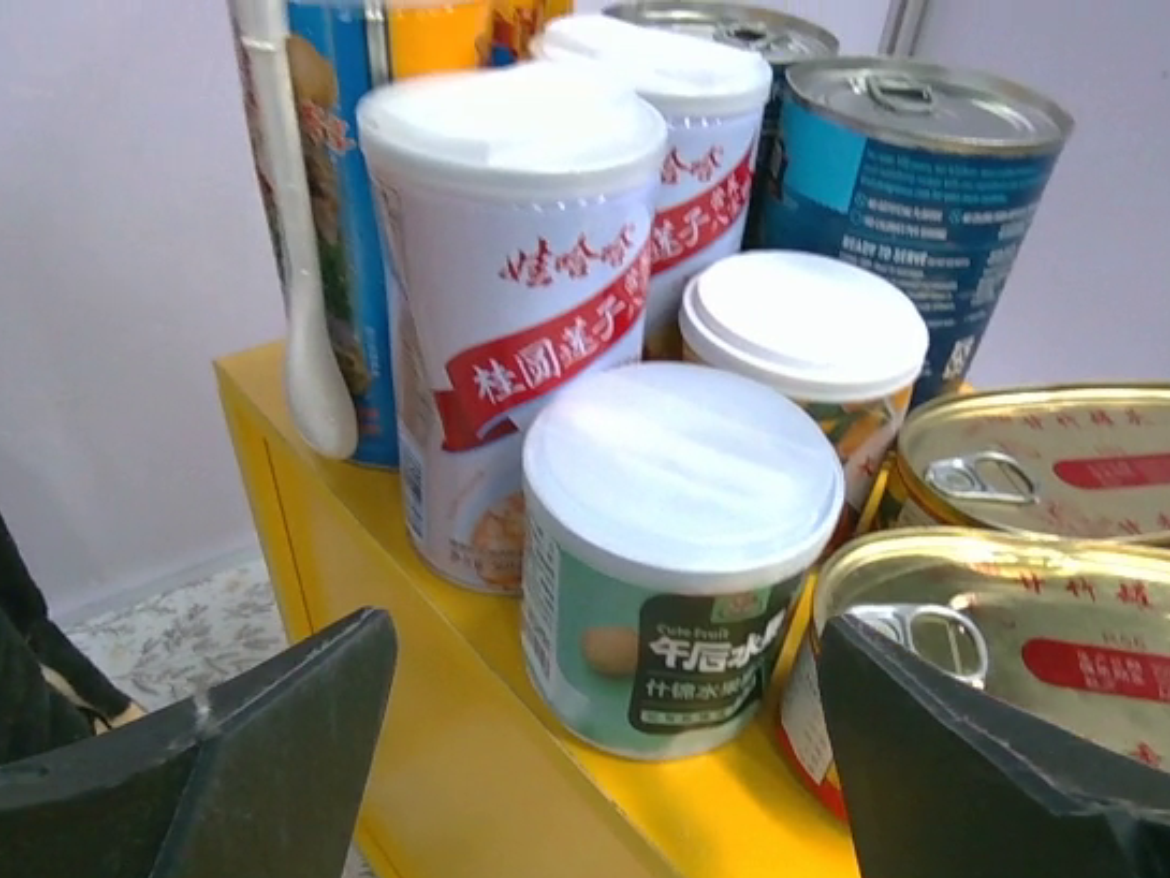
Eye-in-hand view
Operator: If the image were flipped vertically, which would be further left, the blue can located at 909,166 or the lid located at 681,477?
Robot: The lid.
Operator: If I want to set a napkin beside the lid on the side away from the blue can located at 909,166, which side of the lid is that in the image, right or left?
Robot: Left.
